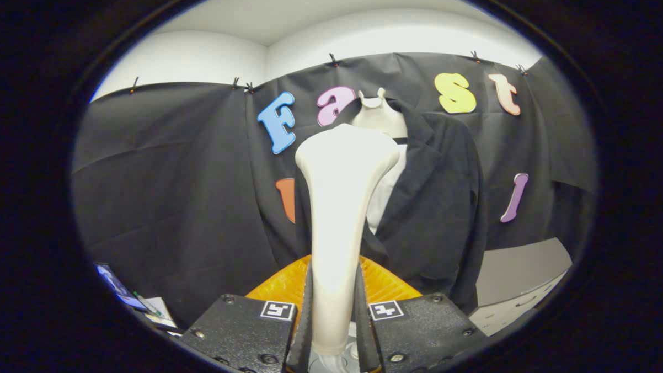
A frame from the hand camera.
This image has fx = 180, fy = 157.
(1) Can you see a white shirt? Return a boolean.
Solution: True
(2) Which is the closer of the two, the point at (276,112) or the black jacket?
Solution: black jacket
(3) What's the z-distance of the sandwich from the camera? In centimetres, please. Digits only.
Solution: Can't see any sandwich.
